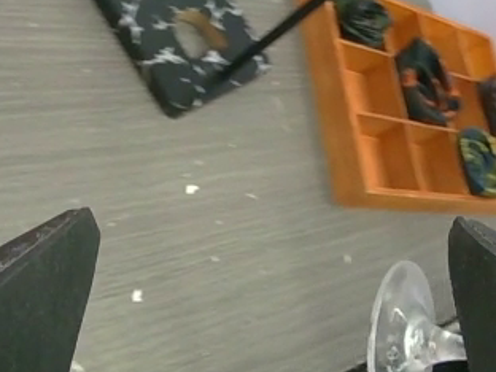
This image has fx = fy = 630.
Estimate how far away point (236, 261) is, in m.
0.538
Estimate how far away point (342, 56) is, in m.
0.699
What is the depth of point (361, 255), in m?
0.639
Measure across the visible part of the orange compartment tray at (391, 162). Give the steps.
Actual size ≈ 27.1 cm
Opposite edges: (396, 0), (439, 211)
Apparent size = √((439 - 396)² + (211 - 0)²) = 215 px
